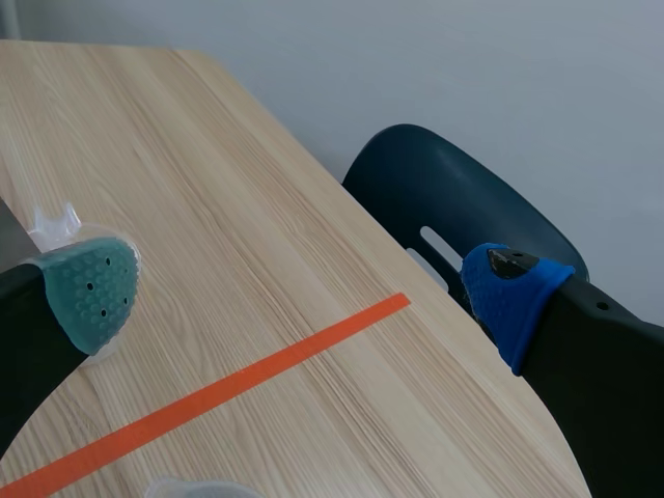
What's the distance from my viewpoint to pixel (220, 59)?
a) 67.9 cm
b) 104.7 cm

b

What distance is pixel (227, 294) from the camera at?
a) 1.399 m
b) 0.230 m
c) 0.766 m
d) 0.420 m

d

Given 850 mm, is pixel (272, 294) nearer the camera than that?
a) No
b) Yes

b

